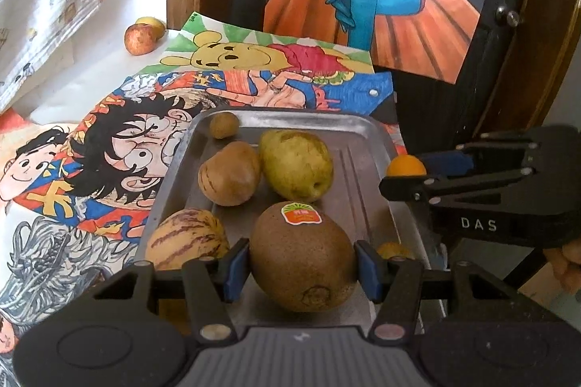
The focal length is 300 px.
Question: If something moved straight from the lens to each object at the same pace, which trip, to the brown kiwi or the yellow fruit at x=153, y=23, would be quicker?
Answer: the brown kiwi

Question: In image pixel coordinates, with x growing rightward, does the striped pepino melon have a smaller x value than the green pear?
Answer: yes

Question: If the image is split into two equal columns numbered 0 and 1 from the right, which holds the reddish apple, column 0 or column 1?
Answer: column 1

Question: If the green pear were nudged slightly to the right from the camera's view, would the green pear and the reddish apple end up further apart or closer together?
Answer: further apart

Question: If we want the brown kiwi and the yellow fruit at x=153, y=23 less likely to touch, which way should the brown kiwi be nudged sideways in the picture, left or right?
Answer: right

